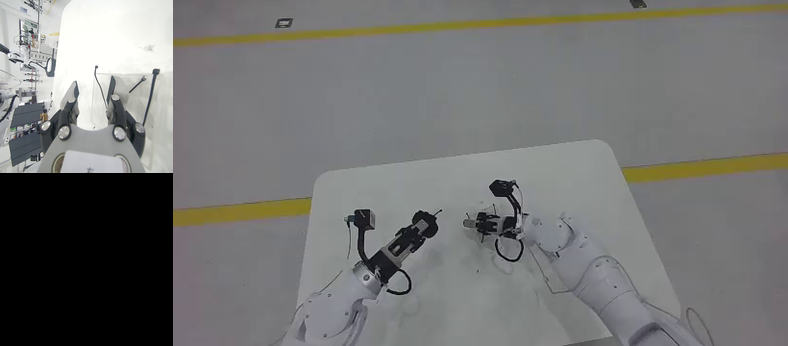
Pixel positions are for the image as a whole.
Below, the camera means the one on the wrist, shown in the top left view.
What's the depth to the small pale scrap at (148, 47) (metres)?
0.095 metres
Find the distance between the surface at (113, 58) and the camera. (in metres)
0.144 metres
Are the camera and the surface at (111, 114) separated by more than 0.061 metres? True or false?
True
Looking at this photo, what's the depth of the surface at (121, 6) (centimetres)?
12.7 centimetres
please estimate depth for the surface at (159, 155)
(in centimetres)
9.2 centimetres
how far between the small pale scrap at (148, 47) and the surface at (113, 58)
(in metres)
0.060 metres
